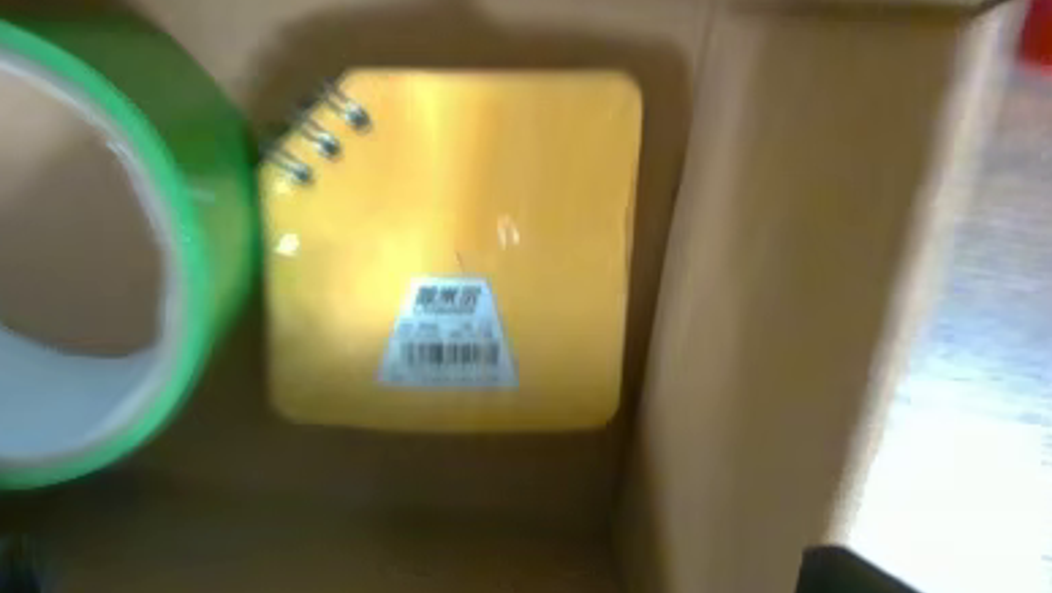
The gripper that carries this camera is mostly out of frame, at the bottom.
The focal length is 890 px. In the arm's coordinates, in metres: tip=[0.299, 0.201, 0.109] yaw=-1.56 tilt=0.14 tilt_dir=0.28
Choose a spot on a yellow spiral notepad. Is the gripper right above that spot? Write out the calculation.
Yellow spiral notepad: at (447, 178)
Spot straight below the gripper: (444, 286)
Gap right in the picture ≈ 0.000 m
Gap up in the picture ≈ 0.024 m
Picture right, in the arm's axes = (cos(yaw), sin(yaw)) = (cos(-1.56), sin(-1.56)) = (0.011, -1.000)
Picture up, in the arm's axes = (-sin(yaw), cos(yaw)) = (1.000, 0.011)
Move = gap right × picture right + gap up × picture up = 0.000 × (0.011, -1.000) + 0.024 × (1.000, 0.011) = (0.024, 0.000) m
New position = tip + move = (0.299, 0.201) + (0.024, 0.000) = (0.323, 0.201) m
Distance to move = √(0.024² + 0.000²) = 0.024 m
Lined up (within 0.02 m)? 0.024 ≥ 0.02, so no
